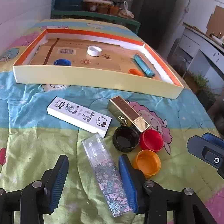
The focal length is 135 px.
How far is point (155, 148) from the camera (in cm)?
15.1
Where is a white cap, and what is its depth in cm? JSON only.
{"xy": [94, 50], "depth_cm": 27.2}
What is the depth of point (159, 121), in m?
0.187
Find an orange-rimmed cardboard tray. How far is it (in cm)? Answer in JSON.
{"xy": [96, 77], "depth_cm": 19.0}
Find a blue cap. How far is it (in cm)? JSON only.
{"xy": [62, 62], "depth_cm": 21.7}
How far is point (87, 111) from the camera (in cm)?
16.0
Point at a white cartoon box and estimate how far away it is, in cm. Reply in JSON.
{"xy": [78, 118], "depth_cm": 15.2}
